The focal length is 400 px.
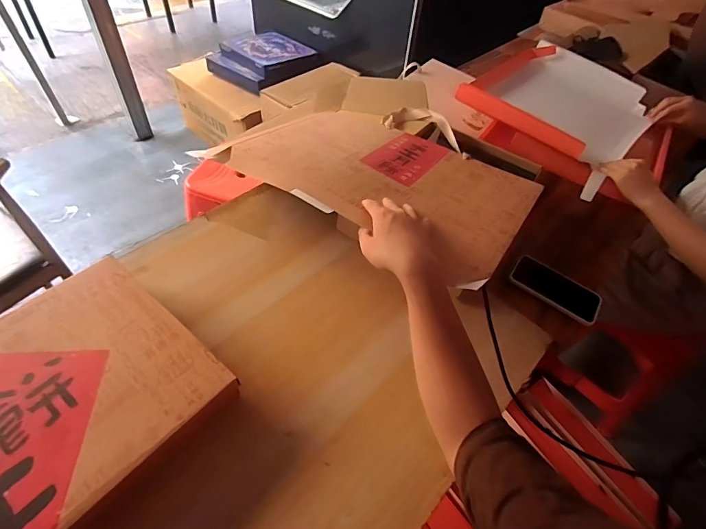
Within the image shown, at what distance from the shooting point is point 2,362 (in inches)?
18.34

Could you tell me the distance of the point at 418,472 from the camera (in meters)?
0.501

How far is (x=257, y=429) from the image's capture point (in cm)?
51.2

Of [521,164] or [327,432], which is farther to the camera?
[521,164]

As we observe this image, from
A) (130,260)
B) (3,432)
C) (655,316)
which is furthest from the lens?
(655,316)

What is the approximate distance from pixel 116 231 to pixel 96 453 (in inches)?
58.55

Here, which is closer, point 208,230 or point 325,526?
point 325,526

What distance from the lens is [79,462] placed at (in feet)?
1.370

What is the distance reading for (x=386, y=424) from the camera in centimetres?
53.2

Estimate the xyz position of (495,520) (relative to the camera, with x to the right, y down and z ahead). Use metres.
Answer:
(0.132, 0.239, 0.369)

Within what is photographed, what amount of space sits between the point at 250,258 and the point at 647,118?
110.4 cm

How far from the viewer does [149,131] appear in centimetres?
209.1

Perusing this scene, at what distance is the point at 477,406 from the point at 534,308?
13.28 inches

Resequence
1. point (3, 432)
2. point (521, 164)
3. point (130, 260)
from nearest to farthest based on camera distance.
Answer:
point (3, 432) < point (130, 260) < point (521, 164)

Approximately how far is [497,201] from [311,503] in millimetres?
549

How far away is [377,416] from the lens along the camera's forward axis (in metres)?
0.537

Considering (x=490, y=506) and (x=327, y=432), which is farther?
(x=327, y=432)

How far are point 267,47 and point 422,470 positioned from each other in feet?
6.673

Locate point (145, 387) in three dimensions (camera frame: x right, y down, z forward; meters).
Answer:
(-0.246, 0.146, 0.470)

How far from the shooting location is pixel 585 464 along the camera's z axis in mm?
902

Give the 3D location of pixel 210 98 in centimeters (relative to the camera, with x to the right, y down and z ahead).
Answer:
(-67.7, -79.3, 188.6)

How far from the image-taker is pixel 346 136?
79.5cm

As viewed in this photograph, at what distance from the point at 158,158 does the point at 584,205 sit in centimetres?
205.6
